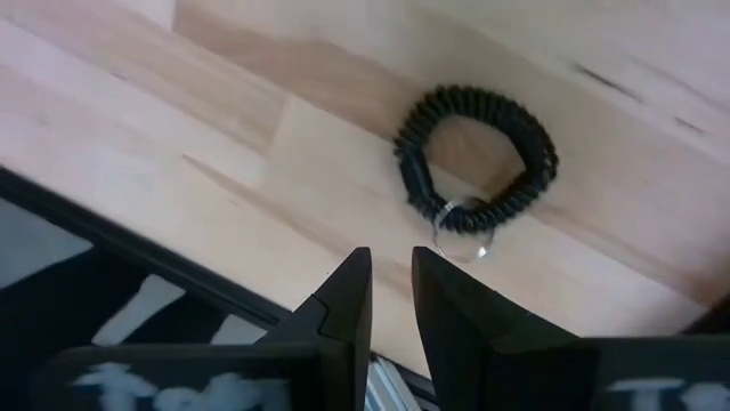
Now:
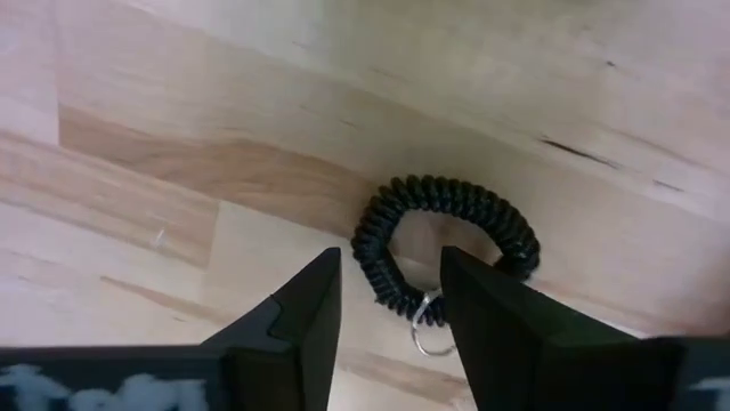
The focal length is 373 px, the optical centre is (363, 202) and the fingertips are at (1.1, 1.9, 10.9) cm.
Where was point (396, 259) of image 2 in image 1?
[429, 164]
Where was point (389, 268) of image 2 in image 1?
[421, 173]
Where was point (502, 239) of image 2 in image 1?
[525, 151]
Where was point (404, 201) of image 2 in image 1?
[445, 106]
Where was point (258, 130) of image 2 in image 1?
[331, 32]
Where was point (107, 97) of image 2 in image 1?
out of view
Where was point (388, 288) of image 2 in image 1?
[418, 191]
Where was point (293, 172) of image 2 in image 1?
[353, 74]
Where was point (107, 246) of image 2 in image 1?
[191, 126]
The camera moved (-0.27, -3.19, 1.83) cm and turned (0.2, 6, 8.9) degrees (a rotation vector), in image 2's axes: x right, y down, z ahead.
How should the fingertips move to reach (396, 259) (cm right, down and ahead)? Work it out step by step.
Same point in image 1: (429, 164)
Lens distortion: small
Without the rotation = (429, 164) rotated by (-0.2, -6, -8.9) degrees = (383, 159)
Shift in y = 159 - 259 = -100 px
Pixels from centre = 159 - 202 = -43 px
Depth = (focal length * move down - pixels from centre * move ahead) / shift = (373 * (-3.19) - (-43) * 1.83) / (-100) = (-1189.87 - (-78.69)) / (-100) = -1111.18 / (-100) = 11.1 cm
Right of the camera = (x - centre x) * depth / focal length = (396 - 363) * 11.1 / 373 = 1.0 cm
Down from the camera = (y - centre y) * depth / focal length = (259 - 202) * 11.1 / 373 = 1.7 cm
Offset = (right, down, depth) - fingertips = (1.0, 1.7, 11.1) - (1.1, 1.9, 10.9) = (-0.1, -0.2, 0.2) cm
Is that point where the fingertips would close? yes
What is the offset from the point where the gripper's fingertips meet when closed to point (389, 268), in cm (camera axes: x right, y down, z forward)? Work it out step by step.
Same point in image 1: (421, 173)
Lens distortion: small
Without the rotation = (421, 173) rotated by (-0.2, -6, -8.9) degrees = (377, 169)
Shift in y = 169 - 268 = -99 px
Pixels from centre = 169 - 202 = -33 px
Depth = (focal length * move down - pixels from centre * move ahead) / shift = (373 * (-3.19) - (-33) * 1.83) / (-99) = (-1189.87 - (-60.39)) / (-99) = -1129.48 / (-99) = 11.4 cm
Right of the camera = (x - centre x) * depth / focal length = (389 - 363) * 11.4 / 373 = 0.8 cm
Down from the camera = (y - centre y) * depth / focal length = (268 - 202) * 11.4 / 373 = 2.0 cm
Offset = (right, down, depth) - fingertips = (0.8, 2.0, 11.4) - (1.1, 1.9, 10.9) = (-0.3, 0.1, 0.5) cm
Is that point where the fingertips would close? yes
